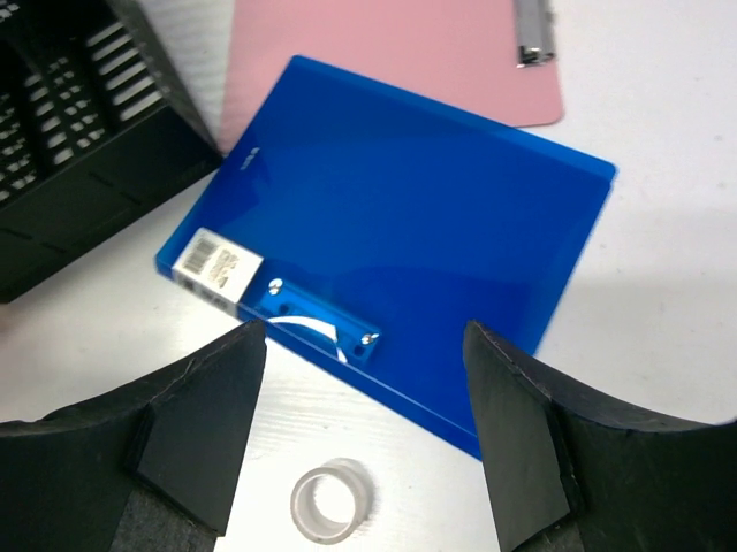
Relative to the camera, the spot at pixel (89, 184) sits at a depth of 36 cm.
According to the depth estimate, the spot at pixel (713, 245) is 32 cm from the camera.
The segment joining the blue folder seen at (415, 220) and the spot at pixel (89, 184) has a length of 26 cm.
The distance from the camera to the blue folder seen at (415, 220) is 37 cm.
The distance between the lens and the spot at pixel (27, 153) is 46 cm.
